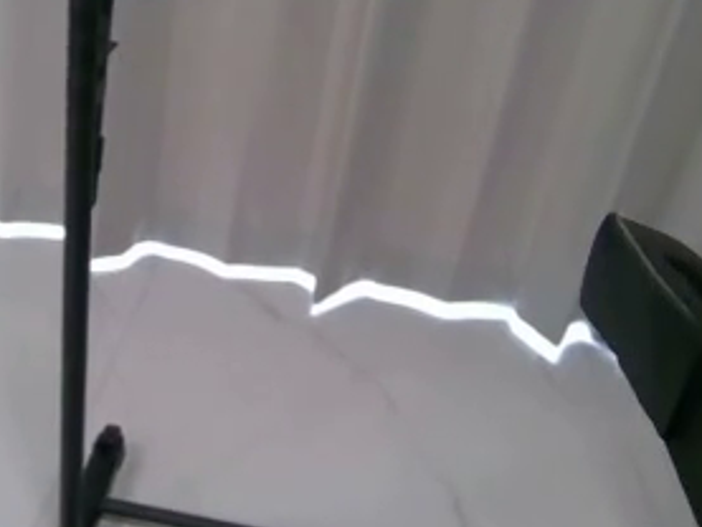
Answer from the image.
pixel (310, 191) depth value: 1.5 metres
depth reading for pixel (604, 388): 1.5 metres
pixel (677, 206) camera depth: 1.5 metres
spatial distance pixel (21, 117) to pixel (297, 117): 0.5 metres
d(pixel (264, 145), pixel (229, 181)): 0.1 metres
pixel (264, 145) depth estimate: 1.5 metres
